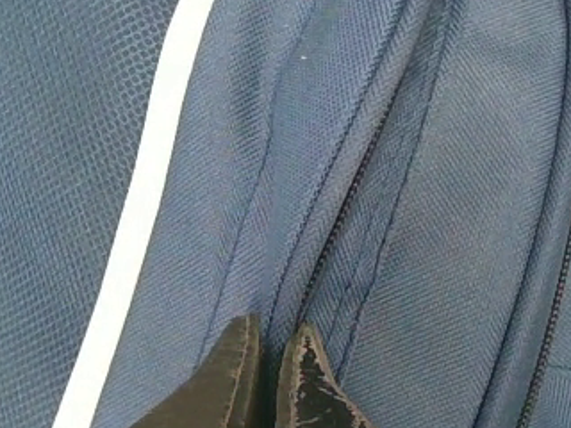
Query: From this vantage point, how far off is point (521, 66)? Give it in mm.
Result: 152 mm.
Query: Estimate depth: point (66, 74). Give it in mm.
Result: 151 mm.
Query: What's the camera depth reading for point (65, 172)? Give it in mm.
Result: 153 mm.
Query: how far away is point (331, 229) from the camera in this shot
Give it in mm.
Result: 133 mm.
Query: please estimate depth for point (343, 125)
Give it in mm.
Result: 130 mm.
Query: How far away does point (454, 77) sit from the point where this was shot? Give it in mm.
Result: 148 mm.
